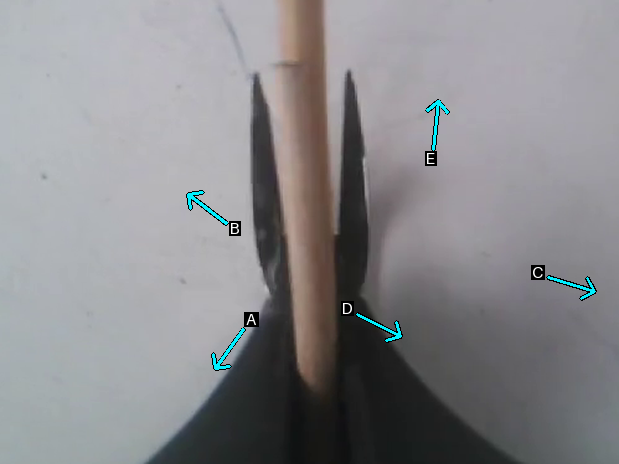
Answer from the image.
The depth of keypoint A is 5.4 in.
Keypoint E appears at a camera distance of 5.1 in.
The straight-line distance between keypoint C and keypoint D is 1.7 in.
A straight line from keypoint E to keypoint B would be 2.2 in long.
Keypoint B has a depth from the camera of 5.2 in.
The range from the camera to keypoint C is 5.2 in.
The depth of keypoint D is 5.3 in.
